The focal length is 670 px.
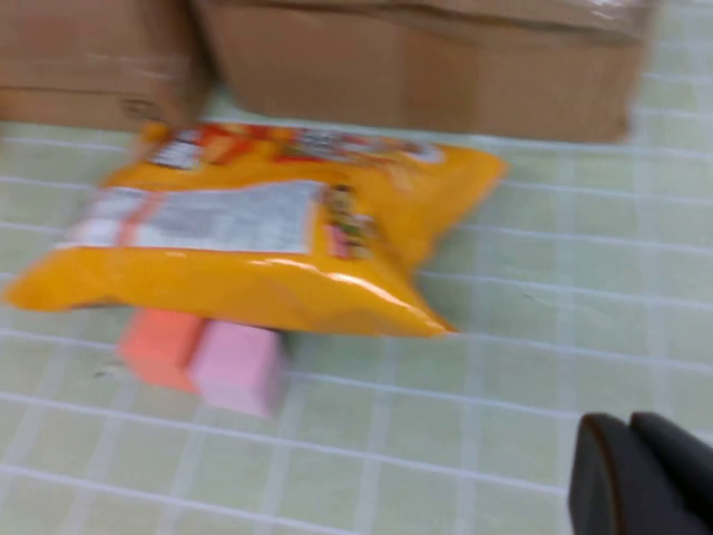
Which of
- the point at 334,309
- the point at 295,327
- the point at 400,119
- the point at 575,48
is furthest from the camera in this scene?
the point at 400,119

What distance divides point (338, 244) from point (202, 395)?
120mm

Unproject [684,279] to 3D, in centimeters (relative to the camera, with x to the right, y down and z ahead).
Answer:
(19.0, -0.2, 39.1)

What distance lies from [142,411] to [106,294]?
0.224 feet

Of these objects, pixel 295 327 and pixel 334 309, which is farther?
pixel 295 327

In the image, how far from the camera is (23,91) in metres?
0.482

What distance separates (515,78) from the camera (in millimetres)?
419

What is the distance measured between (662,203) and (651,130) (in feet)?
0.210

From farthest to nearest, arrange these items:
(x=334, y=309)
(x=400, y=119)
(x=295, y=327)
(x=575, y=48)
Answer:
(x=400, y=119) → (x=575, y=48) → (x=295, y=327) → (x=334, y=309)

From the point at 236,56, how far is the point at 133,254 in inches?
7.05

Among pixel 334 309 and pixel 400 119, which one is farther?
pixel 400 119

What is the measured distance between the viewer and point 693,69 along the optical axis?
0.490m

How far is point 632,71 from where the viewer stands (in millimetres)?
400

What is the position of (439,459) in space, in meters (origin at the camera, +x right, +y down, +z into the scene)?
(0.043, 0.089, 0.342)

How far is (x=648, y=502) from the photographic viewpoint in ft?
0.281

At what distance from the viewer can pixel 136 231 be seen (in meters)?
0.343

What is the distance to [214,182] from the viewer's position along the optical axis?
358mm

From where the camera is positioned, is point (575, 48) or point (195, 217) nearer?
point (195, 217)

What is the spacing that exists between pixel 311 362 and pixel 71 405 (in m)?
0.134

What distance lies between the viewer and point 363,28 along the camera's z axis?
0.410m

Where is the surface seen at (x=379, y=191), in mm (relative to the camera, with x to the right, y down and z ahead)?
(13, -45, 334)

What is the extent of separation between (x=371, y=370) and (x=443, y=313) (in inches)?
2.16

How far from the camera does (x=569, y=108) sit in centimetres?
43.1
